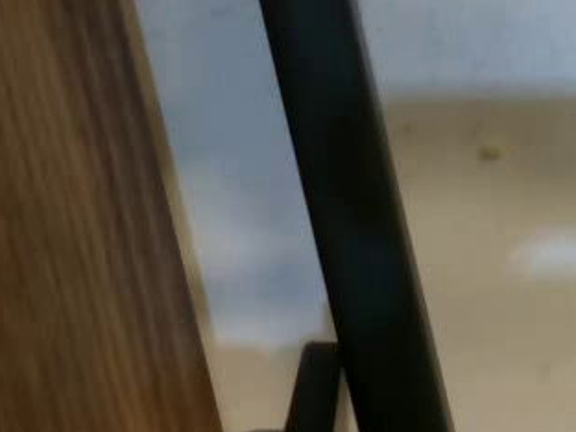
Is the handle near (335, 141) in excess of 4 in from the lens? Yes or no?
Yes.
Between pixel (233, 98) and the handle near (335, 141), what's the distance, in inches? Digits only.
3.5
Depth reading at pixel (233, 98), in inches? Digits only.
10.1
What is the distance between the camera and pixel (386, 13), in inches? Digits only.
9.7
I'd like to know the distance between pixel (427, 359) and pixel (482, 370). I need it in inches. Digits only.
3.2
So how far away from us is pixel (327, 96) in this picture, in inches? Digits only.
6.7
Can you tell if pixel (482, 370) is closer to the camera than pixel (427, 359)? Yes or no?
No.
